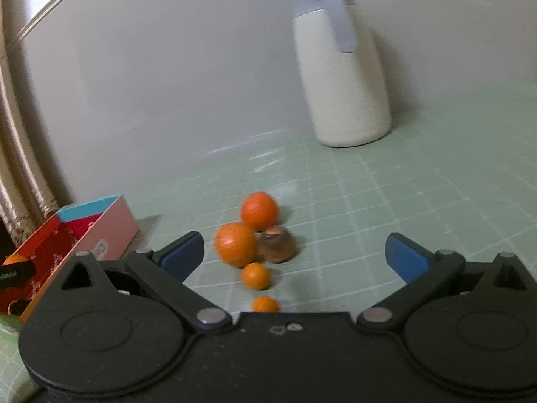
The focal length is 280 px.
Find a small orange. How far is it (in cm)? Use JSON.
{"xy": [234, 239], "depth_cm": 21.4}
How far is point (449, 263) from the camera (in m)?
0.077
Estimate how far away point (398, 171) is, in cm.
31.0
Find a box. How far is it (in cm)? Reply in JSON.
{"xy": [101, 226], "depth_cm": 26.5}
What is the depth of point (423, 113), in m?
0.468
